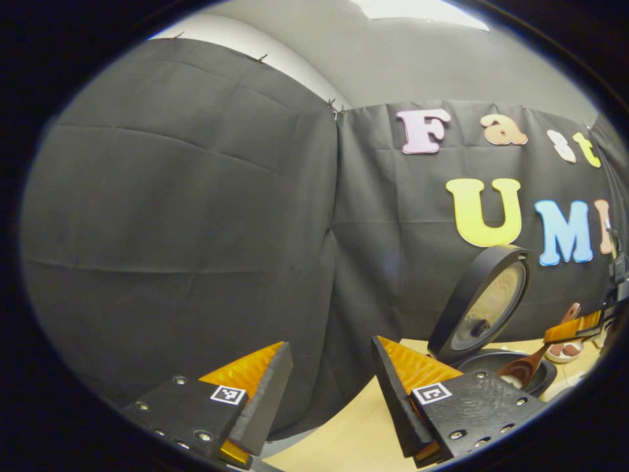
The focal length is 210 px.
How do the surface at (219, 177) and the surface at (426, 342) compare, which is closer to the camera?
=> the surface at (219, 177)
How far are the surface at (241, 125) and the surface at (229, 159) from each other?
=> 189mm
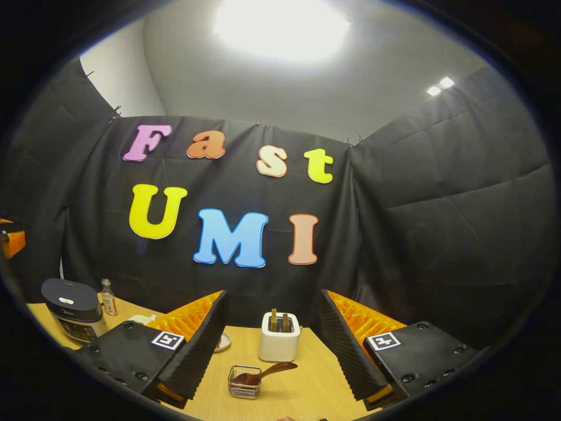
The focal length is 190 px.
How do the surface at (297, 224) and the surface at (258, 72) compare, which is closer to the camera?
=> the surface at (297, 224)
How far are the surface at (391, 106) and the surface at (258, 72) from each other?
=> 2105mm
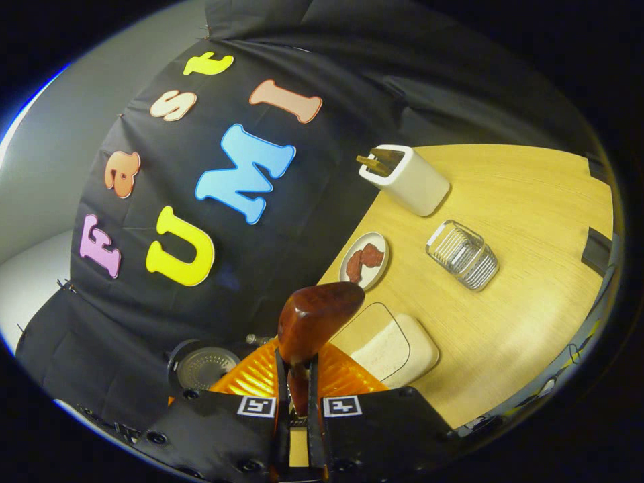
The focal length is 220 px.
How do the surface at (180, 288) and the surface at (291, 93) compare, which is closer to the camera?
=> the surface at (291, 93)
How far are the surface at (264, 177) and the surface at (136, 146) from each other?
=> 707mm
